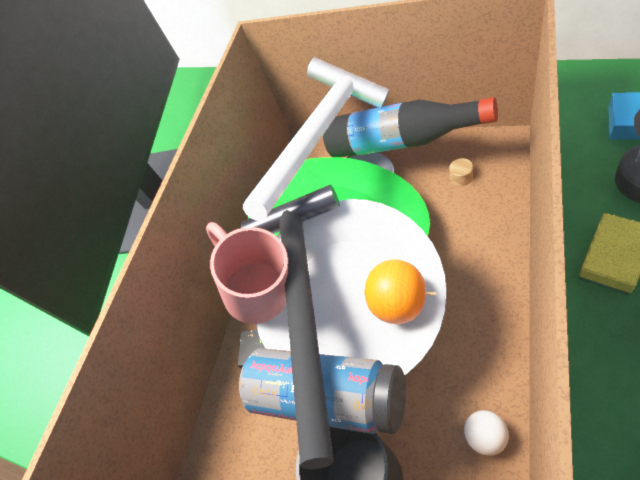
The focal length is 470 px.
How far away from the viewer does the mug at (249, 272) sit? A rough figure will do.

52 cm

So how far away from us is the jar at (345, 385) in this picture? A rough figure will do.

40 cm

Measure the jar at (345, 385) to the cylinder at (461, 172), straight line. A rough figure will do.

38 cm

How far away from the viewer does the cylinder at (461, 172) sit? A rough figure will do.

66 cm

